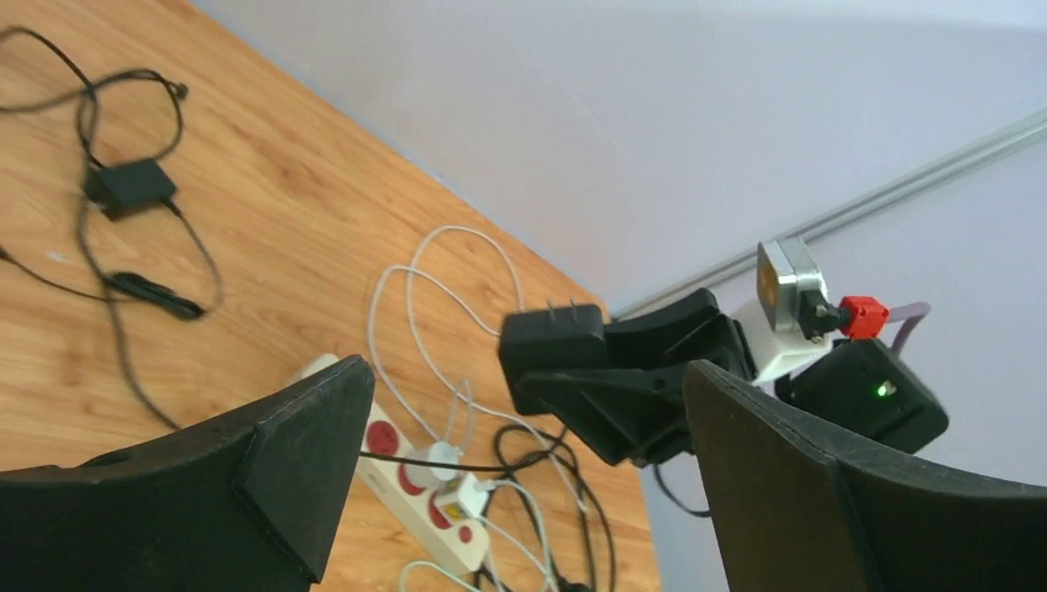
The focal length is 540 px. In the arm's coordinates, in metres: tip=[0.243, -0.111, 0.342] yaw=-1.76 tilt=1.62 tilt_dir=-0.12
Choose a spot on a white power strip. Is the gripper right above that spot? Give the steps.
White power strip: pixel (456, 543)
Where the gripper would land: (82, 588)
Gap right in the image ≈ 0.258 m
Gap up in the image ≈ 0.096 m
Image right, in the arm's axes = (cos(yaw), sin(yaw)) = (cos(-1.76), sin(-1.76)) = (-0.188, -0.982)
Image up, in the arm's axes = (-sin(yaw), cos(yaw)) = (0.982, -0.188)
Move = gap right * image right + gap up * image up = 0.258 * (-0.188, -0.982) + 0.096 * (0.982, -0.188) = (0.046, -0.271) m
Goal = tip + move = (0.243, -0.111) + (0.046, -0.271) = (0.289, -0.382) m
Distance to move = sqrt(0.046^2 + (-0.271)^2) = 0.275 m
Lined up (within 0.02 m)? 0.275 >= 0.02, so no
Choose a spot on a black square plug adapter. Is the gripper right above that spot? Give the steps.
Black square plug adapter: pixel (129, 188)
Where the gripper would land: (82, 588)
Gap right in the image ≈ -0.118 m, after correcting for the viewing angle (in raw pixels, the point is right of the landing spot)
Gap up in the image ≈ 0.244 m
Image right, in the arm's axes = (cos(yaw), sin(yaw)) = (cos(-1.76), sin(-1.76)) = (-0.188, -0.982)
Image up, in the arm's axes = (-sin(yaw), cos(yaw)) = (0.982, -0.188)
Move = gap right * image right + gap up * image up = -0.118 * (-0.188, -0.982) + 0.244 * (0.982, -0.188) = (0.262, 0.070) m
Goal = tip + move = (0.243, -0.111) + (0.262, 0.070) = (0.505, -0.041) m
Distance to move = sqrt(0.262^2 + 0.070^2) = 0.271 m
Lined up (within 0.02 m)? 0.271 >= 0.02, so no
